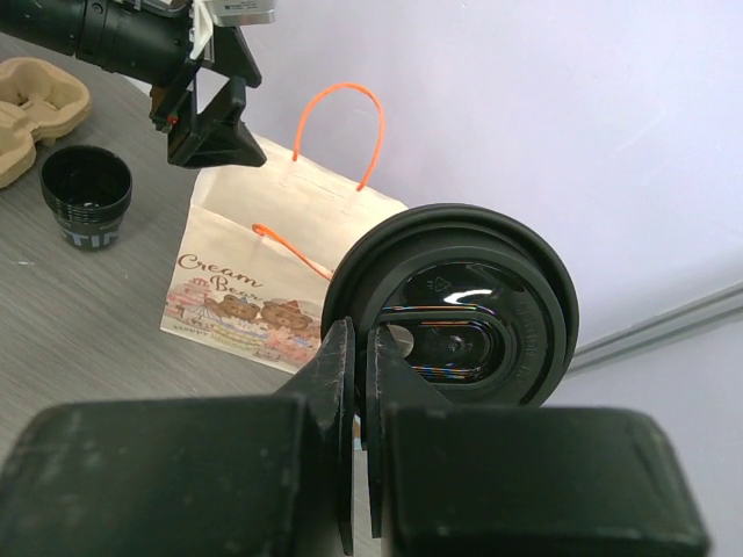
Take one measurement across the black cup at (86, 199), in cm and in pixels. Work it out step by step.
Real span ≈ 12.8 cm
Opposite edges: (86, 146), (86, 250)
Span in the image = 250 - 146 = 104 px
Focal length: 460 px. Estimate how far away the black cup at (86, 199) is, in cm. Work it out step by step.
Depth = focal length · real span / span in the image = 460 · 12.8 / 104 = 56.6 cm
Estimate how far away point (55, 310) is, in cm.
53.9
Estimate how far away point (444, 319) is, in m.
0.150
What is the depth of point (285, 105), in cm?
68.7
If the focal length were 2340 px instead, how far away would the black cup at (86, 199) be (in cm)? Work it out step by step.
Depth = focal length · real span / span in the image = 2340 · 12.8 / 104 = 288.0 cm
